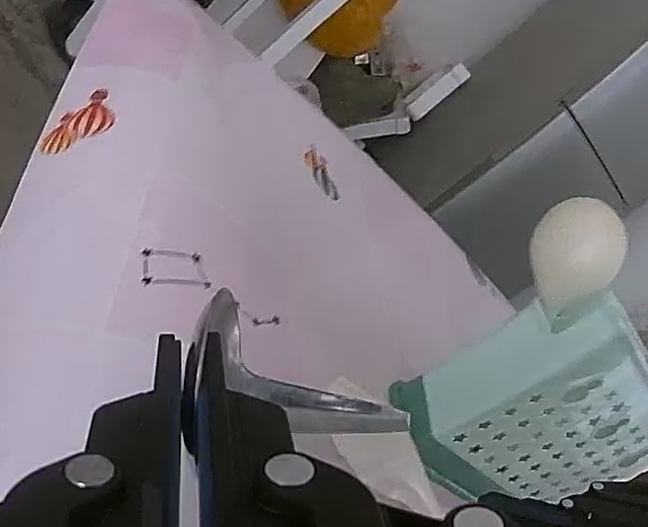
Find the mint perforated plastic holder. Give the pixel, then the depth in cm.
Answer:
(552, 405), 31.4 cm

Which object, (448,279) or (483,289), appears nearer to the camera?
(448,279)

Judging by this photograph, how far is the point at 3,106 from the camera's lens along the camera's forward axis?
2.949 feet

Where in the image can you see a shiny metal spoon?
[302,397]

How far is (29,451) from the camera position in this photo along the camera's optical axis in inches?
7.12

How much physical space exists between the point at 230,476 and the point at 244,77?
410 millimetres

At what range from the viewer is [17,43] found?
39.91 inches

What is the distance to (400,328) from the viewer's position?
42.9 cm

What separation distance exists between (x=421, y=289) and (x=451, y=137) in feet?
5.789

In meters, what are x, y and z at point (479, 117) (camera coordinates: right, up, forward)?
(0.580, 0.512, 2.121)

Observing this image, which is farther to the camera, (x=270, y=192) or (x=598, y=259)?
(x=270, y=192)

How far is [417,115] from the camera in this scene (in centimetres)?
223.6

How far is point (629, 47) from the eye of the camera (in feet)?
5.665

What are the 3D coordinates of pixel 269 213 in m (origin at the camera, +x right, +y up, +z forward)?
(-0.033, 0.030, 0.361)

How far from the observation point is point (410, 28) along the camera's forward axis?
7.155 ft

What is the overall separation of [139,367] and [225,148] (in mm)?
181

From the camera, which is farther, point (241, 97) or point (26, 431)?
point (241, 97)

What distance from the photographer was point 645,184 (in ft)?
6.769

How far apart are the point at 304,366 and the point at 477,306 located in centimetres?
37.6
